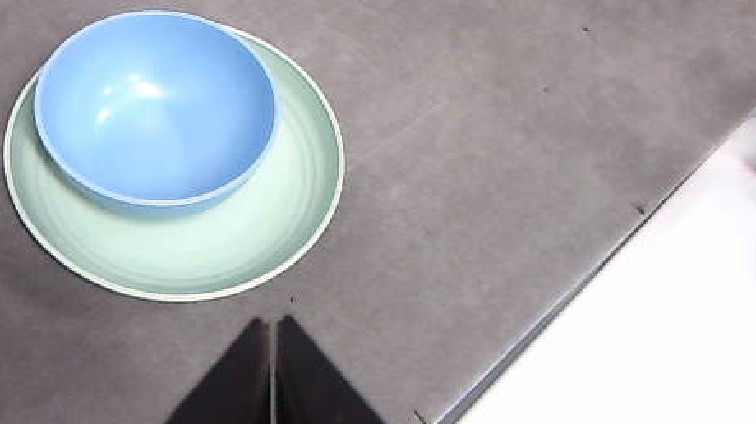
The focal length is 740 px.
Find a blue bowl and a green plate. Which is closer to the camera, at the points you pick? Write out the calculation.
Blue bowl: at (156, 114), depth ≈ 48.2 cm
Green plate: at (212, 253), depth ≈ 43.3 cm
Compare the depths: 43.3 < 48.2
Closer: green plate
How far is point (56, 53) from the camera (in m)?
0.422
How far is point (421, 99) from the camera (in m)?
0.522
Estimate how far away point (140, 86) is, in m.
0.478
